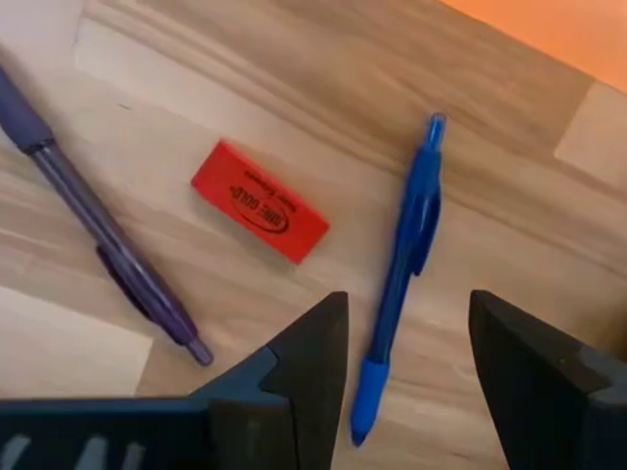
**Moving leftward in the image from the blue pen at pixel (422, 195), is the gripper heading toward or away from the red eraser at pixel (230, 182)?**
toward

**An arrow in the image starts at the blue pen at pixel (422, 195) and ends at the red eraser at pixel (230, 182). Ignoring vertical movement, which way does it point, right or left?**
left

